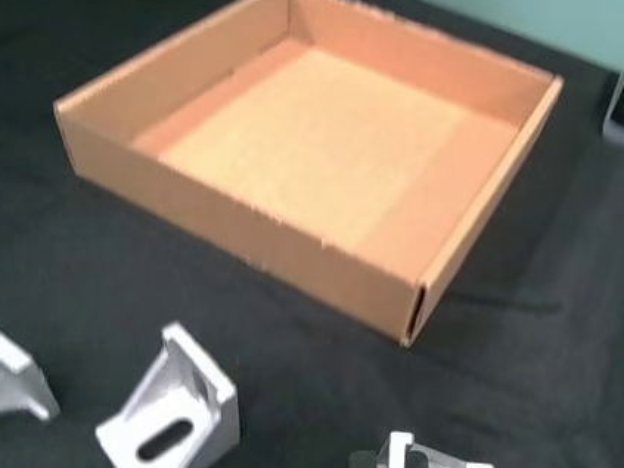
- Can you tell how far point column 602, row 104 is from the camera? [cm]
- 41.2 centimeters
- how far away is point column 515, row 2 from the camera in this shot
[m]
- 0.727 meters
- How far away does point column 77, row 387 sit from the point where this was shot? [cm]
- 22.9 centimeters
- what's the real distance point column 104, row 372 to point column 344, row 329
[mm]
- 101 millimeters
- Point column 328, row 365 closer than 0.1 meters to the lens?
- no
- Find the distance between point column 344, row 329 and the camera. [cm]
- 25.7 centimeters
